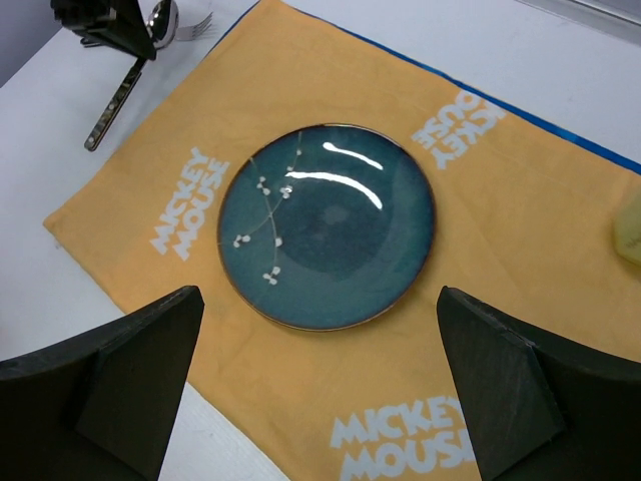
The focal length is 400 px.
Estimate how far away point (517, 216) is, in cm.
36.7
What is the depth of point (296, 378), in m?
0.357
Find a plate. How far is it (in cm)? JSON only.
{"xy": [326, 220], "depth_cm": 39.6}
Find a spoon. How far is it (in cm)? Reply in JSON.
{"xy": [163, 19], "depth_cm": 49.0}
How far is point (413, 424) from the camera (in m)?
0.328
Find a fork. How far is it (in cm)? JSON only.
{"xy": [185, 34], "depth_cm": 52.6}
